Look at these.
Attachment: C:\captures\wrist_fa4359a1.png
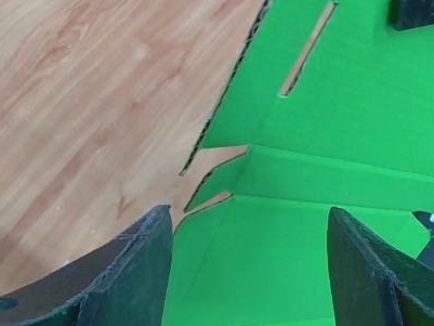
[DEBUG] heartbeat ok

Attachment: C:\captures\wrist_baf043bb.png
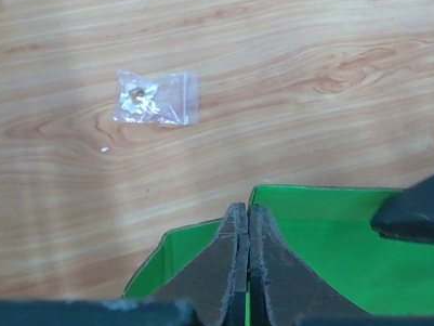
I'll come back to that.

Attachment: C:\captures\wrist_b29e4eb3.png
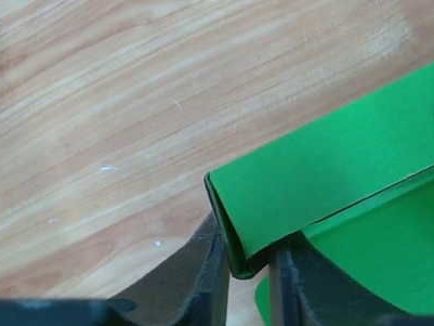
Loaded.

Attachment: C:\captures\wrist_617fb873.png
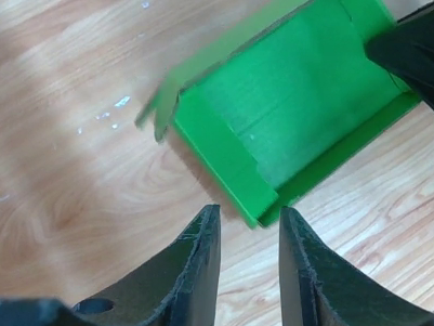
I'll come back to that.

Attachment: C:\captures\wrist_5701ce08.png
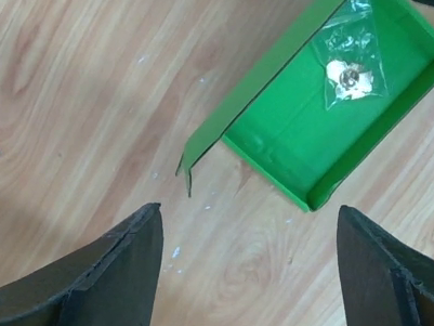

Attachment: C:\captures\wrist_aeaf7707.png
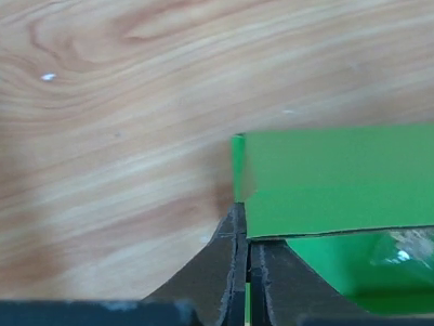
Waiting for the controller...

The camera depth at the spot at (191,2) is 23.5 cm.
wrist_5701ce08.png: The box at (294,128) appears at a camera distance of 29.3 cm.
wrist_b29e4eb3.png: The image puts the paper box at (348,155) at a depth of 10.6 cm.
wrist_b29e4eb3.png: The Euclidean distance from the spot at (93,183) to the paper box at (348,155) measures 13.3 cm.
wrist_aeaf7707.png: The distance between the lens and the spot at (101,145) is 22.7 cm.
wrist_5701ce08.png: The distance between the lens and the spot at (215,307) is 32.1 cm.
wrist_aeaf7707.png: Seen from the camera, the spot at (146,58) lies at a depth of 23.2 cm.
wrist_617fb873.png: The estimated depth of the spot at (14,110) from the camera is 24.9 cm.
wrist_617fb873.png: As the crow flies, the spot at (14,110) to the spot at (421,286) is 25.8 cm.
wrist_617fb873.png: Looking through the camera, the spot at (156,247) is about 26.2 cm away.
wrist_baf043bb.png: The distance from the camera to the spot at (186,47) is 37.1 cm.
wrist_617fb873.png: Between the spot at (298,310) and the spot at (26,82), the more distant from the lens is the spot at (26,82).
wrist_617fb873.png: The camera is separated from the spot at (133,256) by 26.1 cm.
